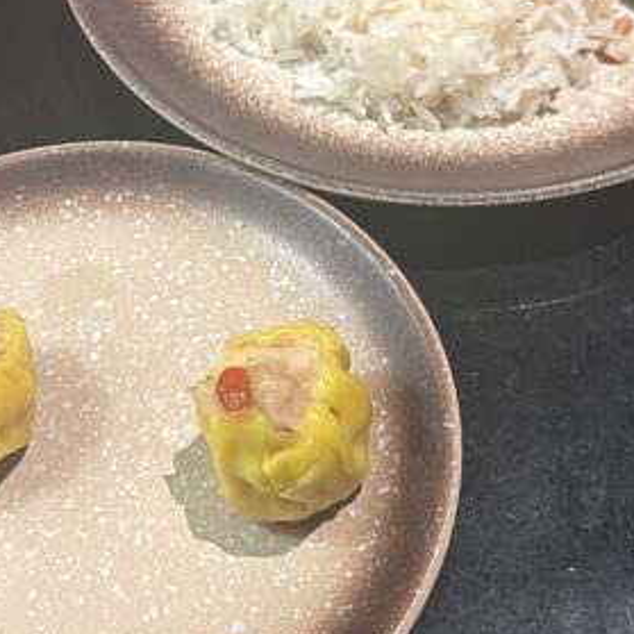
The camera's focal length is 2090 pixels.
**Question:** Can you tell how far the yellow dumpling wrapper at 296,448 is from the camera in cm? Roughly is fine. Format: JSON
**Answer:** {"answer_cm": 45}

**Question:** In this picture, how far from the camera is pixel 192,237 in cm? Roughly is fine. Format: JSON
**Answer:** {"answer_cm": 51}

**Question:** how far away is pixel 607,612 from the camera in this shot
(in cm) Roughly is fine. Format: JSON
**Answer:** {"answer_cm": 48}

**Question:** distance from camera to pixel 528,566 in cm? Roughly is fine. Format: JSON
**Answer:** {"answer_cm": 48}

**Question:** Estimate the camera's range to pixel 214,278. (in cm) Roughly is fine. Format: JSON
**Answer:** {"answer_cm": 51}

